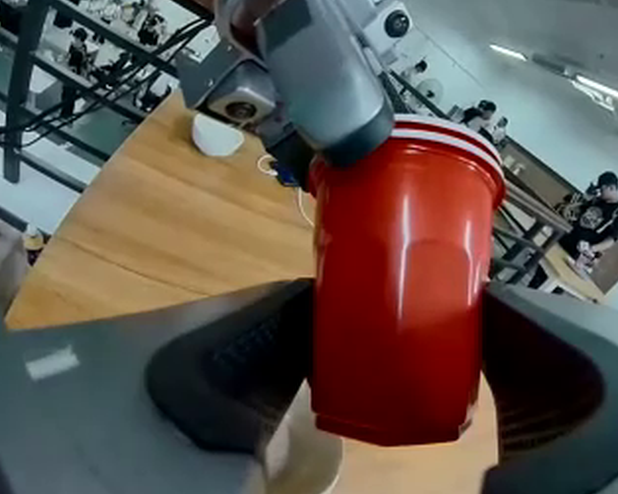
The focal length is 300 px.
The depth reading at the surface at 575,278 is 64.3 in.
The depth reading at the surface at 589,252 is 73.2 in.
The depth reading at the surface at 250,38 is 4.9 in.
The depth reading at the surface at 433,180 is 2.9 in.
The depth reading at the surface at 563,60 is 129.8 in.
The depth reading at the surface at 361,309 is 3.2 in.
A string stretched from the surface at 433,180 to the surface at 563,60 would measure 250.0 in.
